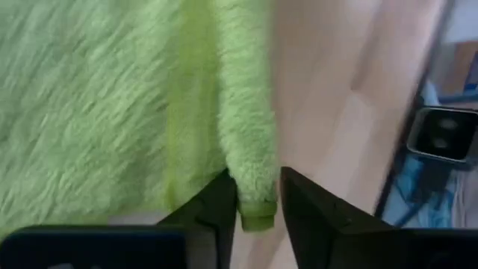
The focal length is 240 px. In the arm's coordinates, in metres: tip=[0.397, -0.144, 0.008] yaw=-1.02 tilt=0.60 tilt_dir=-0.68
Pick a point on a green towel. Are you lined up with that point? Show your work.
Green towel: at (137, 111)
Spot straight below the gripper: (240, 168)
Error right in the picture ≈ -0.049 m
Error up in the picture ≈ 0.031 m
Picture right, in the arm's axes = (cos(yaw), sin(yaw)) = (cos(-1.02), sin(-1.02)) = (0.523, -0.852)
Picture up, in the arm's axes = (-sin(yaw), cos(yaw)) = (0.852, 0.523)
Move = error right · picture right + error up · picture up = -0.049 · (0.523, -0.852) + 0.031 · (0.852, 0.523) = (0.001, 0.058) m
New position = tip + move = (0.397, -0.144) + (0.001, 0.058) = (0.398, -0.086) m
Distance to move = √(0.001² + 0.058²) = 0.058 m
Lined up (within 0.02 m)? 0.058 ≥ 0.02, so no
